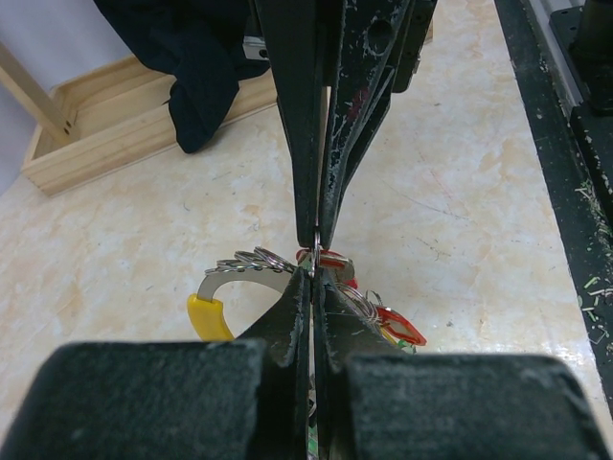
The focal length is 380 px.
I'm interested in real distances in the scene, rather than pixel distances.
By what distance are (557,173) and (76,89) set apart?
705mm

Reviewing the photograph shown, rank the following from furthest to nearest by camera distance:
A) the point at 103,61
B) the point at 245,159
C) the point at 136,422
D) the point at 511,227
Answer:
1. the point at 103,61
2. the point at 245,159
3. the point at 511,227
4. the point at 136,422

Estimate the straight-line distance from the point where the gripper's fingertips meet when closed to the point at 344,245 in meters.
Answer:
0.188

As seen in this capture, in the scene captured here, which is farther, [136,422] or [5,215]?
[5,215]

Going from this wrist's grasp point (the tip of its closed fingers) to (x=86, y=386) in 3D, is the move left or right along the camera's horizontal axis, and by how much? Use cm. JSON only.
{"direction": "left", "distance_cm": 2.1}

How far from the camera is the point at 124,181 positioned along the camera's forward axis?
1.599 feet

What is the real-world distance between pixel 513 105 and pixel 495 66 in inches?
3.11

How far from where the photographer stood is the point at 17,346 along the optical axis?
1.187 ft

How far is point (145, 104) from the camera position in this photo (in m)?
0.597

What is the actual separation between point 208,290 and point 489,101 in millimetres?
374

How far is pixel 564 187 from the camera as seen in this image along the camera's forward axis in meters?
0.332

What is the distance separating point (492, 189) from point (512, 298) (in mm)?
107

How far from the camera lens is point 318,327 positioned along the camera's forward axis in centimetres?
9.2

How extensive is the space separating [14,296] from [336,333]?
46.5 centimetres

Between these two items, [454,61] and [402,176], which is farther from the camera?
[454,61]

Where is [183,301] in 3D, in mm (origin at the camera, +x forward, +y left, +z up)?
(343, 118, -65)

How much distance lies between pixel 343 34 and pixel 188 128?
0.393m

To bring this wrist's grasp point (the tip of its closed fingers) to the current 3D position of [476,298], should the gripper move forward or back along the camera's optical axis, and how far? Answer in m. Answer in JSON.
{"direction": "forward", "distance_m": 0.127}

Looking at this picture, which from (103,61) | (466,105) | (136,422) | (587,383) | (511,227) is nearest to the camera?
(136,422)

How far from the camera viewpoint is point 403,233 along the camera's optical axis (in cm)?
32.7

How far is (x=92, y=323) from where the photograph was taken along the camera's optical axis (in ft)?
1.166

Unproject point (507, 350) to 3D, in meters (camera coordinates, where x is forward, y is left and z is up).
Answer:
(0.249, -0.131, -0.080)

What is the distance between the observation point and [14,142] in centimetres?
57.6

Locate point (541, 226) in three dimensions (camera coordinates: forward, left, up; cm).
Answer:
(29.7, -18.4, 0.3)

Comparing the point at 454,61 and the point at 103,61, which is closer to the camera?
the point at 454,61

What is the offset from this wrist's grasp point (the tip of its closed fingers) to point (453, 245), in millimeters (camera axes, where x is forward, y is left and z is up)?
(158, -116, 7)

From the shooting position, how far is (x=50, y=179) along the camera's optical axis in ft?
1.610
